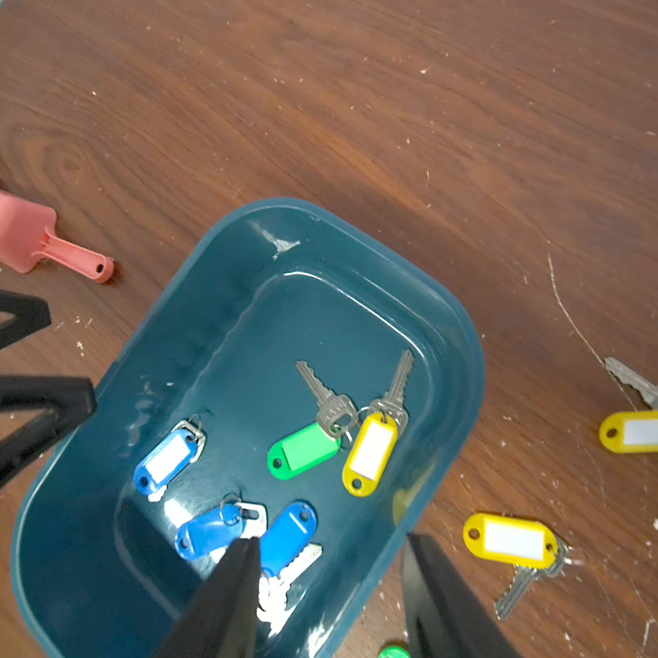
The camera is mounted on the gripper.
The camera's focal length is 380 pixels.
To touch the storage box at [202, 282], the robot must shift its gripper 7.4 cm to the left, 1.7 cm up and 15.6 cm forward.
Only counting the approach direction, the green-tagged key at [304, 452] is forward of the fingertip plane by 12.7 cm.
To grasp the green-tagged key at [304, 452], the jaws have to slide left.
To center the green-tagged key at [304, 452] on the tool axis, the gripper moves 1.4 cm to the left and 7.9 cm down.
